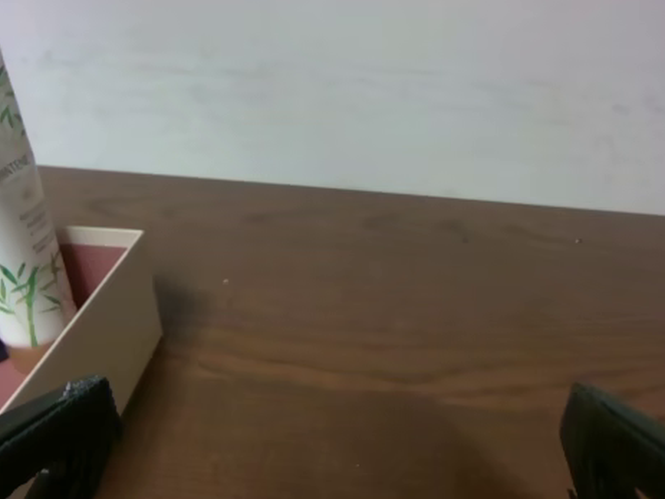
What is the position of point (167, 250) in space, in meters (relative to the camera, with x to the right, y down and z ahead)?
(-0.167, 0.001, 0.470)

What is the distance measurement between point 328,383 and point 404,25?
0.397m

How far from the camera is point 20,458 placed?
0.069m

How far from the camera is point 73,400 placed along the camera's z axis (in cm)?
8.2

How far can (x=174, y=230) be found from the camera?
506mm

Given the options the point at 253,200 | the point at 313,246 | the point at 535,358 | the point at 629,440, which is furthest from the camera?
the point at 253,200

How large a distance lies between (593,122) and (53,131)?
68.9 cm

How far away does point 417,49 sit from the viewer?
1.721 ft

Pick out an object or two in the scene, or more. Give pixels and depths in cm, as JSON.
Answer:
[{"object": "pale wall", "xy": [453, 76], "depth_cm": 53.6}, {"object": "tube", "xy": [0, 191], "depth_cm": 26.0}]

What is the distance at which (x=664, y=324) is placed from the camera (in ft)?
1.323

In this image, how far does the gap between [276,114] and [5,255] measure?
374 mm

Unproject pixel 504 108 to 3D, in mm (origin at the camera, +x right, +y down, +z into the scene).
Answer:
(204, -166, 548)

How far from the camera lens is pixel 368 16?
0.512 m

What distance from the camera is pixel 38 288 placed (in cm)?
29.1

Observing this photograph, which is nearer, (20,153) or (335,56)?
(20,153)

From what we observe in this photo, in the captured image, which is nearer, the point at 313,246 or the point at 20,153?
the point at 20,153

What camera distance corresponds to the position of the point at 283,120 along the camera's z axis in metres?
0.583

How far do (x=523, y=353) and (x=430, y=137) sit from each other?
30.6cm
